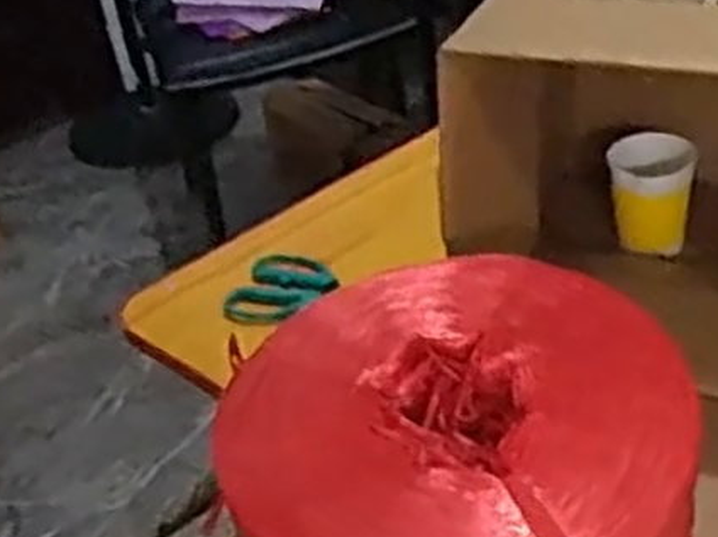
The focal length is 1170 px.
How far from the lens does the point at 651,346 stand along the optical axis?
657mm

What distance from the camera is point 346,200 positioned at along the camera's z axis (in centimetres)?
116.2

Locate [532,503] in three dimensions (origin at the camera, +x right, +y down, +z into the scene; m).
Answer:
(0.086, 0.117, 0.571)

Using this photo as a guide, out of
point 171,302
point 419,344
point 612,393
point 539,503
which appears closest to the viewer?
point 539,503

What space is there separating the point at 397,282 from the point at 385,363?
0.070m

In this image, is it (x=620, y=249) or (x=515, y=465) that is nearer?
(x=515, y=465)

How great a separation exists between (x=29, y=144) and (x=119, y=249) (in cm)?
32.8

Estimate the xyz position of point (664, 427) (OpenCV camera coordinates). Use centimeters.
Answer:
(16.0, 8.3, 59.7)

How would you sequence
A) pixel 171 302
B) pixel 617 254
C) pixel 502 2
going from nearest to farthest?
pixel 502 2, pixel 617 254, pixel 171 302

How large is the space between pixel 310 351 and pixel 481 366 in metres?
0.106

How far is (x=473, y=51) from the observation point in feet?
2.479

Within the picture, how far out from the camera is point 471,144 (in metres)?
0.807

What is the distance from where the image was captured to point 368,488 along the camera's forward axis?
60.2 cm

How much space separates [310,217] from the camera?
1144 millimetres

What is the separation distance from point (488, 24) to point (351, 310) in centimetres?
21.4

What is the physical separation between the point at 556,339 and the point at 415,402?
0.091m

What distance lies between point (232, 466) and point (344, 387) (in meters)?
0.081

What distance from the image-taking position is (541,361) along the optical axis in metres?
0.663

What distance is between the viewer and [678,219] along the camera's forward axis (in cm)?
91.9

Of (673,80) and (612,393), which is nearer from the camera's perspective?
(612,393)

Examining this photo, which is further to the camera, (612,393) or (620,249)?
(620,249)

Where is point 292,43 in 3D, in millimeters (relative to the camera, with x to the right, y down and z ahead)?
(-124, -426, 2263)

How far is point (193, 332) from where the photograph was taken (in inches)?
40.19
